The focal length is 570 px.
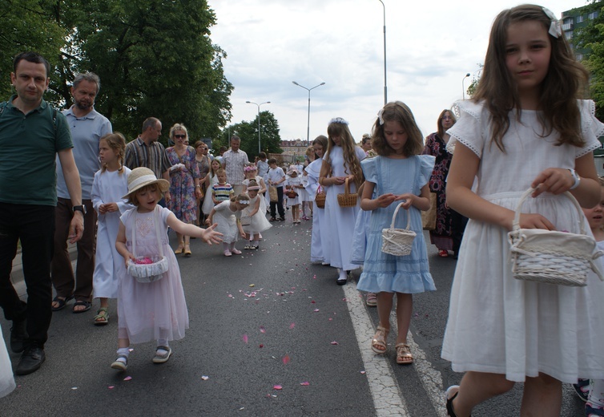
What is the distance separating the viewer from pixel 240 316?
568cm

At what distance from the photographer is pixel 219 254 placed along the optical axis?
33.7 ft

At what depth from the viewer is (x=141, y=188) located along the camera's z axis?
449 cm

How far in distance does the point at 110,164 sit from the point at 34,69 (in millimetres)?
1632

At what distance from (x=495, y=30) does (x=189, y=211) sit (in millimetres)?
9140

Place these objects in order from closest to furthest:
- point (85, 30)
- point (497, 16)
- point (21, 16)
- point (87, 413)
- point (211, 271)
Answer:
point (497, 16)
point (87, 413)
point (211, 271)
point (21, 16)
point (85, 30)

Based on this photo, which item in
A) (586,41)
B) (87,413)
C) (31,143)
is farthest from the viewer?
(586,41)

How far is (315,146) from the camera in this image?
8.69 m

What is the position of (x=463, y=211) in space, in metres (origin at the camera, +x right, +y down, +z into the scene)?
(0.69, 0.01, 2.42)

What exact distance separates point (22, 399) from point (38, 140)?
1.98m

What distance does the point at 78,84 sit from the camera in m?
5.89

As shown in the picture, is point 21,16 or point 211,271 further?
point 21,16

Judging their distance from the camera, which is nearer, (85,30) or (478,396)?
(478,396)

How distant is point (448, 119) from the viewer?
8133mm

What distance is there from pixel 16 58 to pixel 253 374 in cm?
305

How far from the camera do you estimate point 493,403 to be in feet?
11.0

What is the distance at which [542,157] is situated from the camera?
2.35 meters

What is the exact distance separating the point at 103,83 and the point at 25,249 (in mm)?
29626

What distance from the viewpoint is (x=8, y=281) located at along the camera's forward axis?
4.57 meters

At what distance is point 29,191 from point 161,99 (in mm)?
28648

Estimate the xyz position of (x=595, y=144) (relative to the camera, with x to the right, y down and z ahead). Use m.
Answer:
(1.25, -0.27, 2.42)

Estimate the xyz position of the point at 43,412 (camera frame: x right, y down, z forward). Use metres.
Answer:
(-1.59, 1.26, 3.51)
